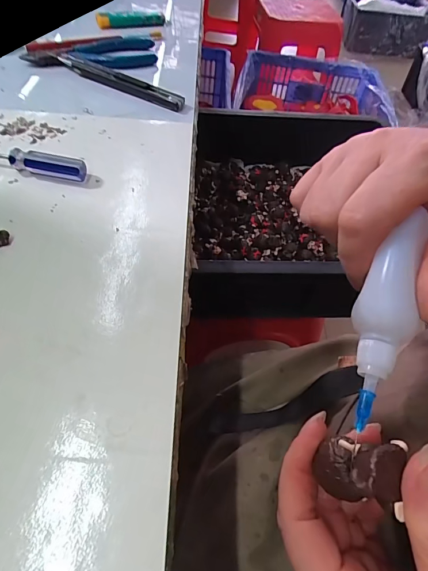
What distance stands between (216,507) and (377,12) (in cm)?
225.3

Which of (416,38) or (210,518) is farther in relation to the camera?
(416,38)

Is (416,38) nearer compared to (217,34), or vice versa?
(217,34)

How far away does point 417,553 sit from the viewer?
12.4 cm

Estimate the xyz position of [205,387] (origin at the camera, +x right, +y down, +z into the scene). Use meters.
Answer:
(-0.010, 0.117, 0.417)

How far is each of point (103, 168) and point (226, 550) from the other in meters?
0.30

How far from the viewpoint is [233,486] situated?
0.29 m

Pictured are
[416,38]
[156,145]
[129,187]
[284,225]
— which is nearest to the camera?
[129,187]

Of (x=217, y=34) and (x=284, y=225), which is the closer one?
(x=284, y=225)

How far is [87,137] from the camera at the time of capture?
0.29 m

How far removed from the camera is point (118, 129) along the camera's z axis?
292 mm

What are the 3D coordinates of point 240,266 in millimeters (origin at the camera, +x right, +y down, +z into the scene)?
(34, -24, 459)

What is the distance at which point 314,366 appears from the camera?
0.36 metres

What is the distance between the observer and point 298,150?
0.78 metres

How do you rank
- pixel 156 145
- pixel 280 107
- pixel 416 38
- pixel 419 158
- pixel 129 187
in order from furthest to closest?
pixel 416 38, pixel 280 107, pixel 156 145, pixel 129 187, pixel 419 158

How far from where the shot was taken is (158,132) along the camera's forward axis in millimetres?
295

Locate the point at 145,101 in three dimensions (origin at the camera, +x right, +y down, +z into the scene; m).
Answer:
(-0.062, -0.168, 0.328)

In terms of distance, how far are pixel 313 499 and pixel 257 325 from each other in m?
0.47

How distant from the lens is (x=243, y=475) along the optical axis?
11.40 inches

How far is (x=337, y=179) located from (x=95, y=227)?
0.15 m

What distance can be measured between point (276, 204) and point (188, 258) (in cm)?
47.1

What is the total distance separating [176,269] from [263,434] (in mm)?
171

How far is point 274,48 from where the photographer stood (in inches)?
54.93
